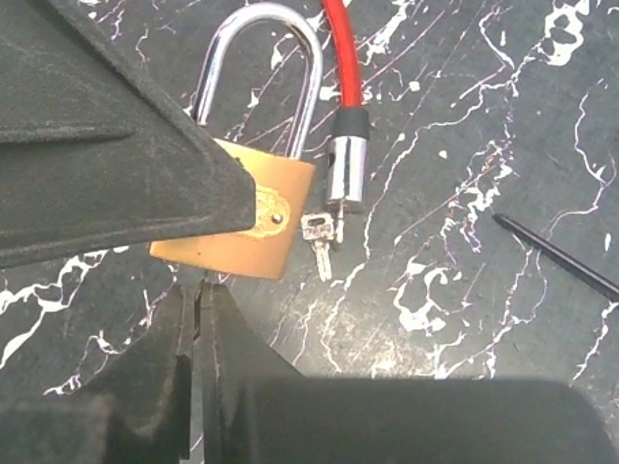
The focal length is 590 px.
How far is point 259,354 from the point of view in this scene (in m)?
0.10

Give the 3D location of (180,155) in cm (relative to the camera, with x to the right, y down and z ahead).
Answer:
(-2.8, -1.6, 12.3)

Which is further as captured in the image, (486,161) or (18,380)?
(486,161)

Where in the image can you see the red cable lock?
[335,10]

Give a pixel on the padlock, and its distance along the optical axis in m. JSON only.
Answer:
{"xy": [287, 191], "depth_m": 0.146}

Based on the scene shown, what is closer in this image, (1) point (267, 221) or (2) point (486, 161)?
(1) point (267, 221)

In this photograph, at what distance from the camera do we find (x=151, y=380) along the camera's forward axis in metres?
0.08

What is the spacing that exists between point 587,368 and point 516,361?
36 mm

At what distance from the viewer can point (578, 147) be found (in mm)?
382

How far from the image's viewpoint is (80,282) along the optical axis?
1.162ft

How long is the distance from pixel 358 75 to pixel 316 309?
0.15 meters

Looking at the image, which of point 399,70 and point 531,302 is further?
point 399,70

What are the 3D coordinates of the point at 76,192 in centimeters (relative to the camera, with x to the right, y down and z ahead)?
(-4.7, -0.8, 11.3)

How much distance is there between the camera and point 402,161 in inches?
14.86

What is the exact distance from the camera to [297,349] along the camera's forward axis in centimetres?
34.8

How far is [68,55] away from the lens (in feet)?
0.35

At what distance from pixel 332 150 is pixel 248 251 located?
22.3 centimetres

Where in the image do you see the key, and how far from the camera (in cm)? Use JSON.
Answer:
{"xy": [320, 234], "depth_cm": 36.1}

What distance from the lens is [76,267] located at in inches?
14.02

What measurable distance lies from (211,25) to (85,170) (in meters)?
0.32
